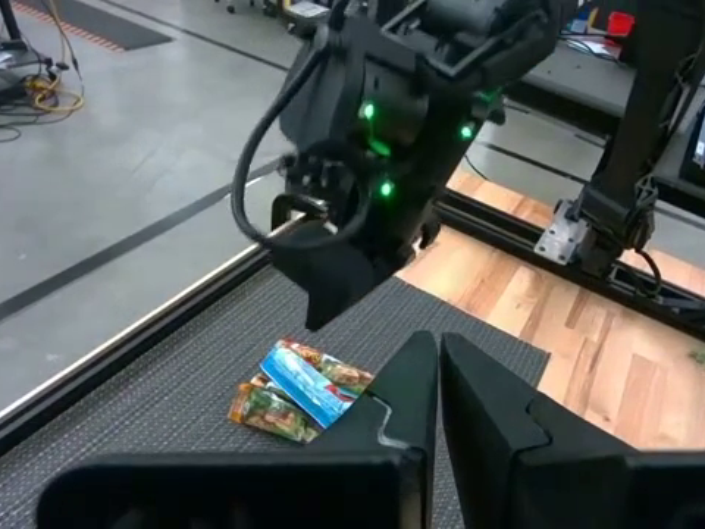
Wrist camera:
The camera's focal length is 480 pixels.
How far from the camera would you say the surface at (635, 400) is? -> About 1.7 feet
What's the depth to the surface at (389, 116)? -> About 0.9 feet
So how far away from us is the surface at (172, 243) in this picture? -> About 6.4 feet
